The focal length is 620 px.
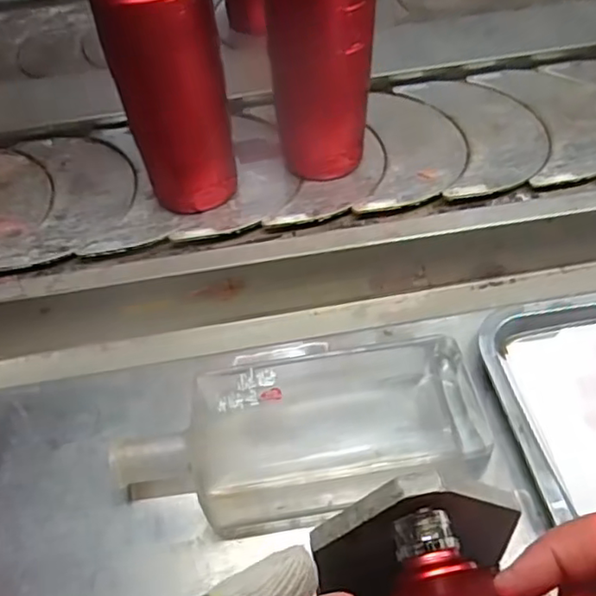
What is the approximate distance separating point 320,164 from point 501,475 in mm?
291

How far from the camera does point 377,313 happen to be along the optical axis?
520 mm

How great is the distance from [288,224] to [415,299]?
0.127 metres

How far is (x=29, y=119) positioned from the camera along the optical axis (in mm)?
638

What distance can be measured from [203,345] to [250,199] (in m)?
0.135

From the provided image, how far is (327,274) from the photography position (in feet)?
1.634

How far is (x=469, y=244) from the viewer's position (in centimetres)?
50.5

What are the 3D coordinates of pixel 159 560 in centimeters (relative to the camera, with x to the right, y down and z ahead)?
(-8.3, 15.8, 37.1)

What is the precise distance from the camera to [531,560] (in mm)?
209

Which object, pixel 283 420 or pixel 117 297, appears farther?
pixel 117 297

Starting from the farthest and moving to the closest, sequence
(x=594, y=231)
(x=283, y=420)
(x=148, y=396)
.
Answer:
(x=594, y=231) > (x=148, y=396) > (x=283, y=420)

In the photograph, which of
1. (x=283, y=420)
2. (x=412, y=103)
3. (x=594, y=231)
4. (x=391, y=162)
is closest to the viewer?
(x=283, y=420)

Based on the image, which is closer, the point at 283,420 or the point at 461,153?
the point at 283,420

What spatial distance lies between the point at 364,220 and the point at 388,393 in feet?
0.608

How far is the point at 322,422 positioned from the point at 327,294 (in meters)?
0.165

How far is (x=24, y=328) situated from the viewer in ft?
1.616

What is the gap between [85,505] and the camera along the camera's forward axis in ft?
1.300

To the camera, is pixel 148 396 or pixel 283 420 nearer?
pixel 283 420

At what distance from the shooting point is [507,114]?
595 millimetres

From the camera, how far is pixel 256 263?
1.572 ft

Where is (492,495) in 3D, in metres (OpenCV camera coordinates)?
(0.087, 0.088, 0.274)

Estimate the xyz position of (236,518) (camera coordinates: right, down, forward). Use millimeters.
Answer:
(-36, 128, 356)

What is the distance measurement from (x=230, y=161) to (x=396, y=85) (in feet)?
0.704
